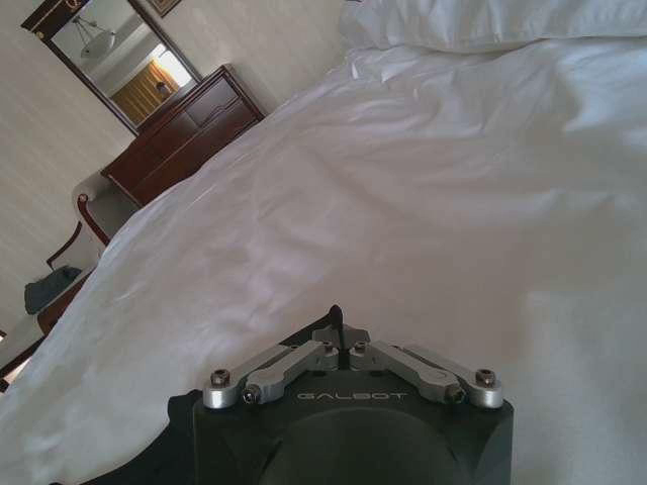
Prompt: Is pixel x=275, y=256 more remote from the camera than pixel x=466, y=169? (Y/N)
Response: Y

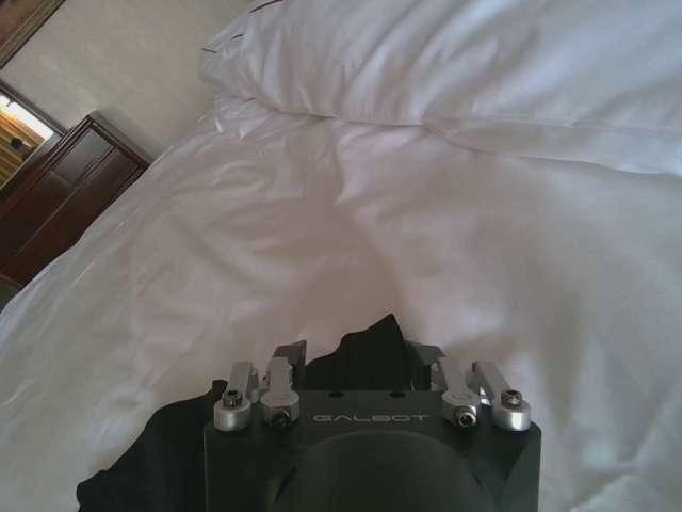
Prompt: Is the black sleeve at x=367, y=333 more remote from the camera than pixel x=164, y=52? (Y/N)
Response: N

